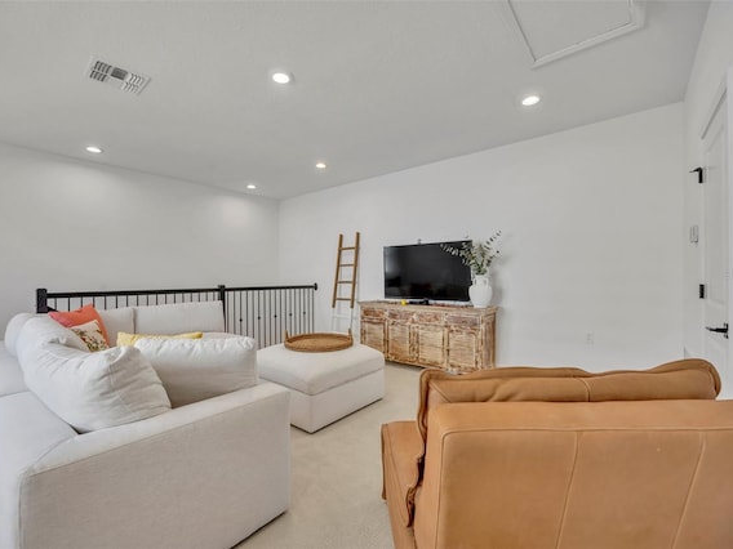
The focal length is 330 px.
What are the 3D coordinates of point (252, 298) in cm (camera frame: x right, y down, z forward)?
(-195, 41, 559)

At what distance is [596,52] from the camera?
225 cm

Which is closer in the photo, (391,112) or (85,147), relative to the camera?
(391,112)

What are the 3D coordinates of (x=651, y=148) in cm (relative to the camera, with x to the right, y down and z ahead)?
(254, -113, 306)

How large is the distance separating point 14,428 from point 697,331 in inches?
153

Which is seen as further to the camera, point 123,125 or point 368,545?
point 123,125

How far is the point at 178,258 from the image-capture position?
4.96 m

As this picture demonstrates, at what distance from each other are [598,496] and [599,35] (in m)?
2.56

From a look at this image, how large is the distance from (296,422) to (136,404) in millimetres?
1489

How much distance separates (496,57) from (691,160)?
1.75m

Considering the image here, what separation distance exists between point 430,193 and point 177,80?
3.03 meters

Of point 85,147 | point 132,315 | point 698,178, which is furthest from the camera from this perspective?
point 85,147

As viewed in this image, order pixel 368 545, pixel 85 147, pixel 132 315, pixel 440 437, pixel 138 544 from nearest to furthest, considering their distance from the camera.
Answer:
pixel 440 437 < pixel 138 544 < pixel 368 545 < pixel 132 315 < pixel 85 147

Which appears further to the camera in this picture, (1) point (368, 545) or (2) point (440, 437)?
(1) point (368, 545)

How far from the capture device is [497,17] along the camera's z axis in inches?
75.9

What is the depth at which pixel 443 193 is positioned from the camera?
433cm

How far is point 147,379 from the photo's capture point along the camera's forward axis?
1.23m

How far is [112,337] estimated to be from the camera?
8.94 feet

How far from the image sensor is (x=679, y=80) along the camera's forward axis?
2.62 m

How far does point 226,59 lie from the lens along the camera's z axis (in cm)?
223

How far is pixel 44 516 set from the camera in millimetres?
884

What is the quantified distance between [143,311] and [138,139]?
187cm

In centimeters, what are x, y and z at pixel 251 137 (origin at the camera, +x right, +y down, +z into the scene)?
(-123, -145, 349)
